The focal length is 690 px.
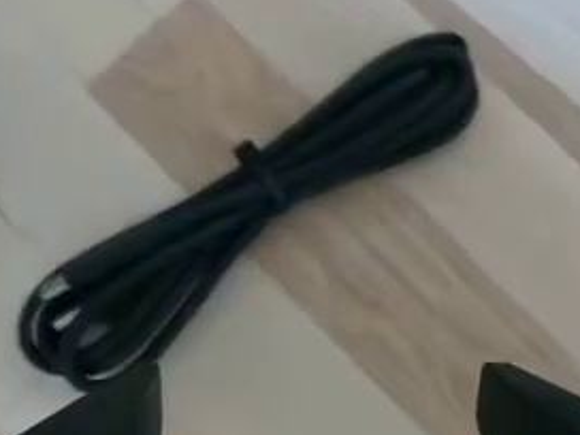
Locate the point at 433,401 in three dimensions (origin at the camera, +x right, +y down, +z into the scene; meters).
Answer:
(0.042, 0.054, 0.200)

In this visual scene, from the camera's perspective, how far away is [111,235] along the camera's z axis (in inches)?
8.12

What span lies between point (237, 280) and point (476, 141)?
85mm

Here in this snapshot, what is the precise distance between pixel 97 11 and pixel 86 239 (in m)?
0.073

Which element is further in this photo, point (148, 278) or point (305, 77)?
point (305, 77)

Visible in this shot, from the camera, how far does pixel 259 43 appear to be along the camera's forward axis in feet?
0.725

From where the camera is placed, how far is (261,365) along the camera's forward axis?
0.655 feet

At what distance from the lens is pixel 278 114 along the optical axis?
0.216 metres

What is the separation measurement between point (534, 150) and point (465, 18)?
0.155 feet

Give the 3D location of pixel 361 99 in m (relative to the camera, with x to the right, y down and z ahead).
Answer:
(0.020, -0.033, 0.203)

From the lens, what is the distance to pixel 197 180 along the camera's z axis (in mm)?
211

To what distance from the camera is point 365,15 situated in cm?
22.4

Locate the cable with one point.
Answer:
[256, 190]

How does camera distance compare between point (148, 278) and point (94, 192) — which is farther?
point (94, 192)

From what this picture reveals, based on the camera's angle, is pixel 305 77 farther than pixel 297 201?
Yes

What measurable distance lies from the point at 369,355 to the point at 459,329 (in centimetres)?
2.8

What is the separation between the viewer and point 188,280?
18.8 centimetres

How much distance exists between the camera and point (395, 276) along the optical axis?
8.15 inches
